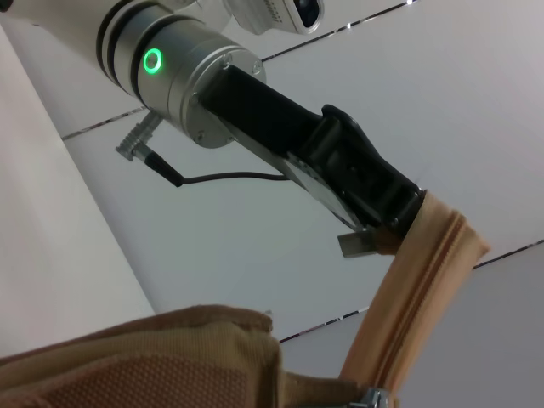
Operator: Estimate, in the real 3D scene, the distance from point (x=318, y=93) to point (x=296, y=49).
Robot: 63 mm
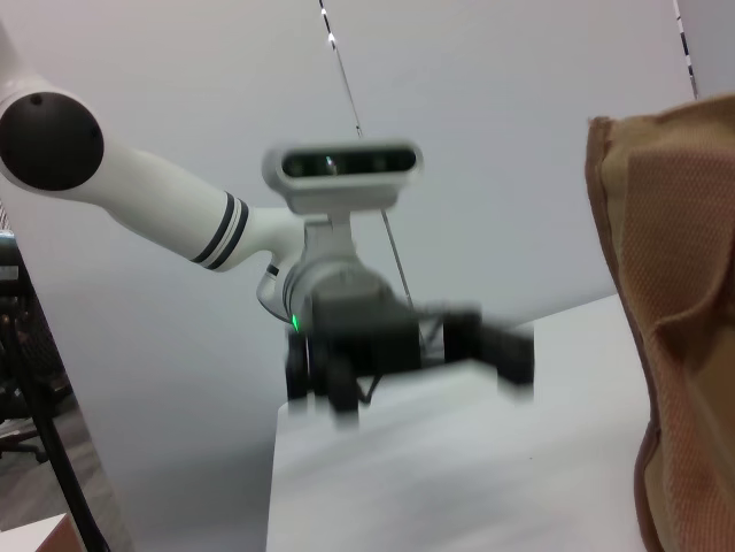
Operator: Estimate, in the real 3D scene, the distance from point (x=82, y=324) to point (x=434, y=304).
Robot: 411 mm
